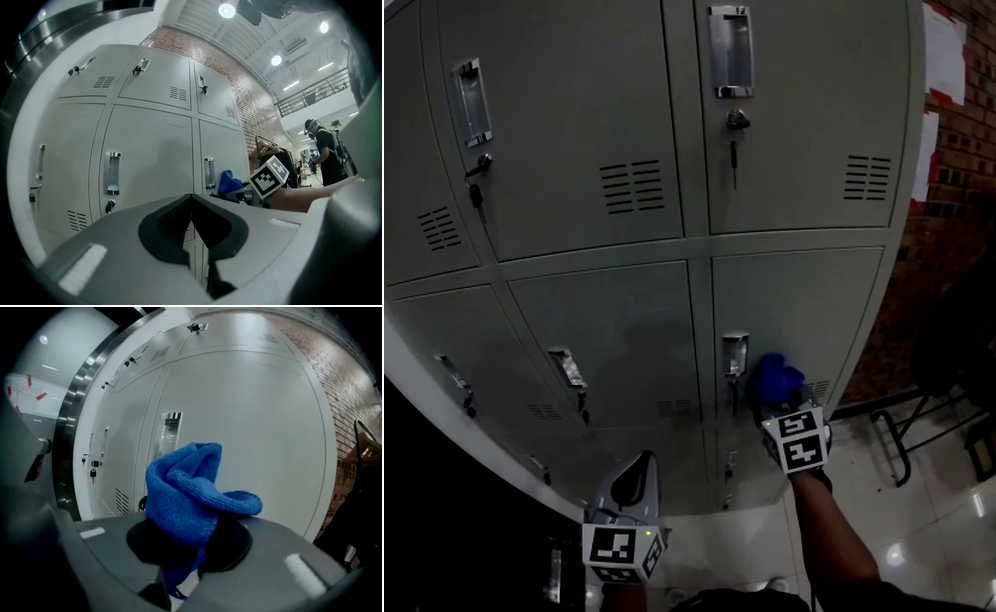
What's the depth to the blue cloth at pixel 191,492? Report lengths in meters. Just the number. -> 0.058
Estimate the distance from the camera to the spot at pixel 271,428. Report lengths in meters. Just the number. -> 0.078
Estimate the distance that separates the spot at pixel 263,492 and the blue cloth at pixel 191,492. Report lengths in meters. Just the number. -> 0.080
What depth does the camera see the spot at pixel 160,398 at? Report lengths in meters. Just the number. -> 0.143
